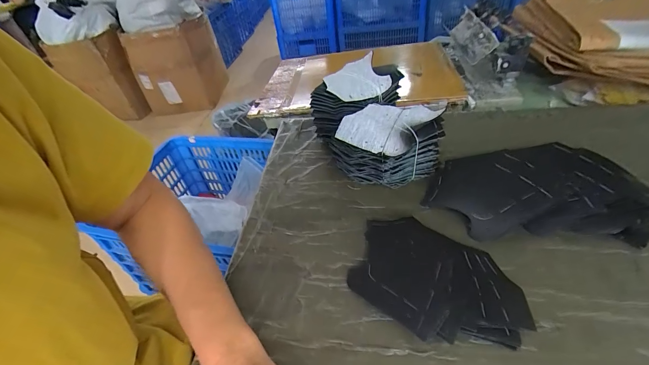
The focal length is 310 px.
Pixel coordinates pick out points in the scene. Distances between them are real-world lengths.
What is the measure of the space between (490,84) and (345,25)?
185.6 centimetres

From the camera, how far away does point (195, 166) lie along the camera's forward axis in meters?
1.07

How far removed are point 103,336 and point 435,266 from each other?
29.6 centimetres

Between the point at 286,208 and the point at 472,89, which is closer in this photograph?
the point at 286,208

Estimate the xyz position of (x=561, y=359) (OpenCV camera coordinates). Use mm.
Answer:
(215, 160, 277)

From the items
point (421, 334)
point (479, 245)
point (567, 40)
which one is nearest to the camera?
point (421, 334)

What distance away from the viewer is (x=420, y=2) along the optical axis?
7.323 ft

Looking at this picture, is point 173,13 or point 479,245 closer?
point 479,245

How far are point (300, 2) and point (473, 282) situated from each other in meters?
2.37

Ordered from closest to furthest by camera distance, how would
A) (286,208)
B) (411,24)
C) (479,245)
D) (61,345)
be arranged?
(61,345)
(479,245)
(286,208)
(411,24)

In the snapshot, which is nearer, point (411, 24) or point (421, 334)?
point (421, 334)

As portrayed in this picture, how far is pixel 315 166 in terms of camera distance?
0.51 metres

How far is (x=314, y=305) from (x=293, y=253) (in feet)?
0.24

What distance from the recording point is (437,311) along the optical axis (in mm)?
297

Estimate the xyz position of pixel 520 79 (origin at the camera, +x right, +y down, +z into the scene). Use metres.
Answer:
(0.449, -0.235, 0.700)

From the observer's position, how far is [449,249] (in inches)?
13.84

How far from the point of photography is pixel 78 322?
188 millimetres

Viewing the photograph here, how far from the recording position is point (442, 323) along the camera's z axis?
0.957 feet

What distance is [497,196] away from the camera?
0.38 metres

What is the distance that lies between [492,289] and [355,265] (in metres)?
0.15

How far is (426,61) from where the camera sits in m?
0.81

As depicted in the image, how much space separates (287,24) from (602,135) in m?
2.24

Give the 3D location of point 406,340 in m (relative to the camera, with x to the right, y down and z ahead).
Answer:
(0.081, 0.156, 0.302)
